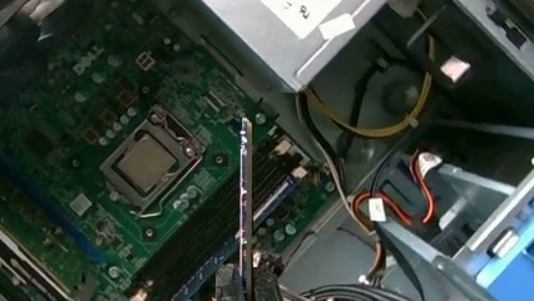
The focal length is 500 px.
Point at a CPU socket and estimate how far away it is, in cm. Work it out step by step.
Pixel: (159, 152)
Opposite edges: (122, 194), (183, 127)
Span in pixels = √((183 − 122)² + (194 − 127)²) = 91 px
Actual span ≈ 6.6 cm
Distance from the camera = focal length × actual span / span in pixels = 500 × 6.6 / 91 = 36.3 cm
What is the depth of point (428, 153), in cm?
32.3
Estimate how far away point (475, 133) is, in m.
0.314
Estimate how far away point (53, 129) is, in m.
0.367
